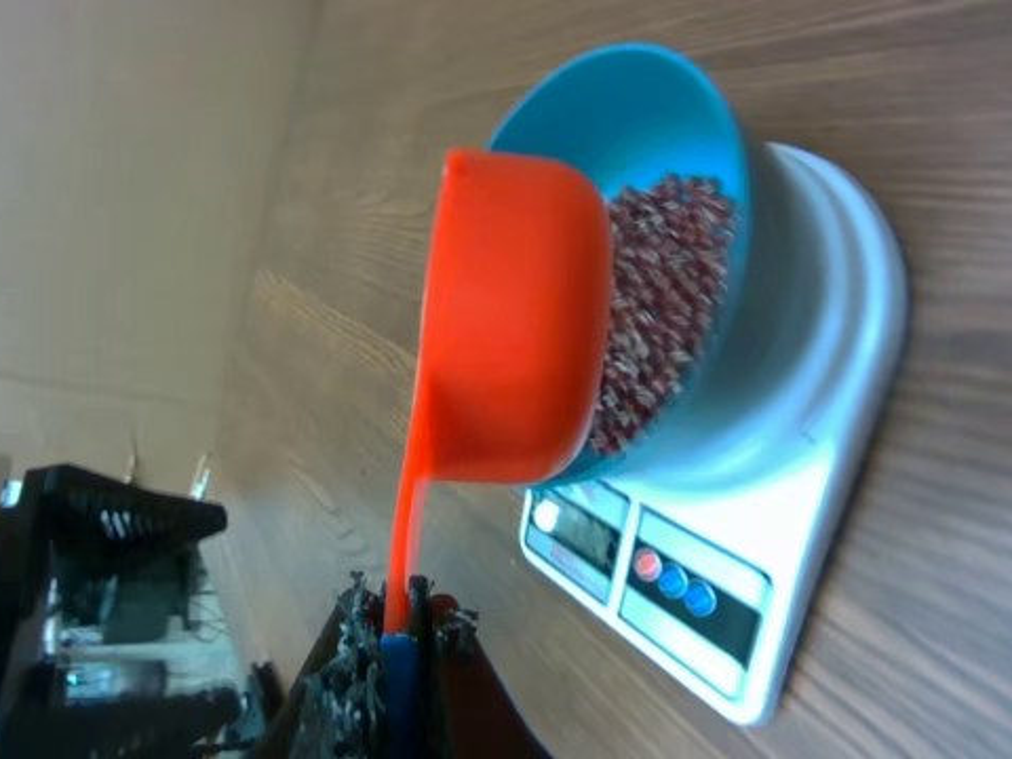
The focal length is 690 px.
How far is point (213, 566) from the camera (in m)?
0.930
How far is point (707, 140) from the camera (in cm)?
26.4
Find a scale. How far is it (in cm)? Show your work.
Position in the image: (684, 545)
Edges: (625, 638), (895, 240)
Size in pixels = √((895 - 625)² + (638 - 240)²) = 481 px
Physical size ≈ 19.5 cm
Distance from the camera = focal length × physical size / size in pixels = 690 × 19.5 / 481 = 28.0 cm
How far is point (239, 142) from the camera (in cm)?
95.5
